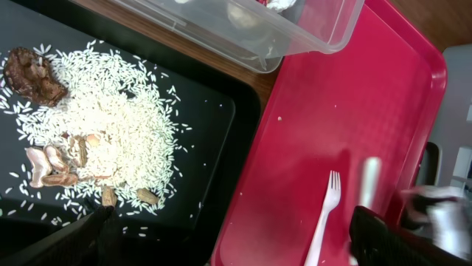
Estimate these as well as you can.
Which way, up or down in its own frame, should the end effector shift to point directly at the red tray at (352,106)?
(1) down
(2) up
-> 1
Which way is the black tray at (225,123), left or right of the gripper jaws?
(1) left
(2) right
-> 1
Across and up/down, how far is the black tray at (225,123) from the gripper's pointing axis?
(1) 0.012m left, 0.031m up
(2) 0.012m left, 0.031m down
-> 2
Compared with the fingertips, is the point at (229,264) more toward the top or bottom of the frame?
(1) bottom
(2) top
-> 1
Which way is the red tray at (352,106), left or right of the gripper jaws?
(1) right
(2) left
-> 1
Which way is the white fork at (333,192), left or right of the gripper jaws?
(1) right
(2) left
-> 1
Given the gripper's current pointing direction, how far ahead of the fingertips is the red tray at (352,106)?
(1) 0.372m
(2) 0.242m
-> 2
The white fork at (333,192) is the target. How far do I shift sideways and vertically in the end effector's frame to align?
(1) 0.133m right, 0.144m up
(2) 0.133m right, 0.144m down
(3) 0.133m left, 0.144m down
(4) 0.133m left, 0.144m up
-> 2
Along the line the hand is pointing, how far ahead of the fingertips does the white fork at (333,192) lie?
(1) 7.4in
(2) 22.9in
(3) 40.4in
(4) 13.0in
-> 1
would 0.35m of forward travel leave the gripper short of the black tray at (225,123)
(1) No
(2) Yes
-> 1
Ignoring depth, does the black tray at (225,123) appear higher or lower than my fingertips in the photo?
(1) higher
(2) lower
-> 1
